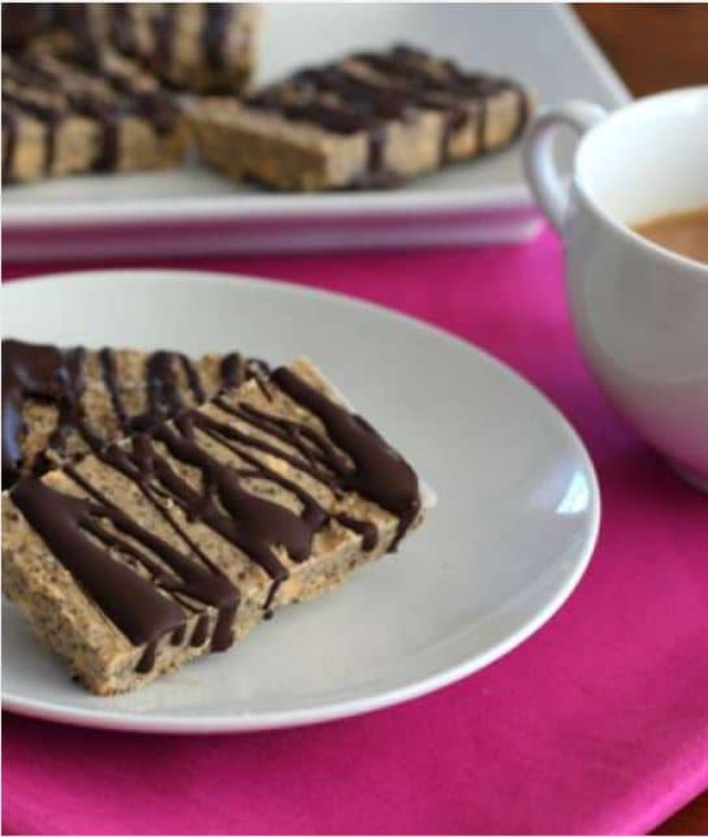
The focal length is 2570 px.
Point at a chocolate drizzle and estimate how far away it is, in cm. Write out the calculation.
Location: (363, 453)
Edges: (284, 367), (415, 517)
Size in the image = √((415 - 284)² + (517 - 367)²) = 199 px
Physical size ≈ 4.1 cm
Distance from the camera = focal length × physical size / size in the image = 2570 × 4.1 / 199 = 52.9 cm
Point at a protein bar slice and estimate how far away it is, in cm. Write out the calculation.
Location: (359, 123)
Edges: (198, 141), (529, 99)
Size in the image = √((529 - 198)² + (141 - 99)²) = 334 px
Physical size ≈ 9.0 cm
Distance from the camera = focal length × physical size / size in the image = 2570 × 9.0 / 334 = 69.3 cm
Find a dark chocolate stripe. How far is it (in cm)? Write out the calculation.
Location: (96, 562)
Edges: (21, 483), (162, 633)
Size in the image = √((162 - 21)² + (633 - 483)²) = 206 px
Physical size ≈ 4.0 cm
Distance from the camera = focal length × physical size / size in the image = 2570 × 4.0 / 206 = 49.9 cm
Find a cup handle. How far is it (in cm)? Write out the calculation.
Location: (544, 154)
Edges: (542, 208), (568, 102)
Size in the image = √((568 - 542)² + (208 - 102)²) = 109 px
Physical size ≈ 2.6 cm
Distance from the camera = focal length × physical size / size in the image = 2570 × 2.6 / 109 = 61.3 cm
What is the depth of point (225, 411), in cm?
53.7
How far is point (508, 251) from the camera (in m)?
0.666
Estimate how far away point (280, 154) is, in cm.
67.1
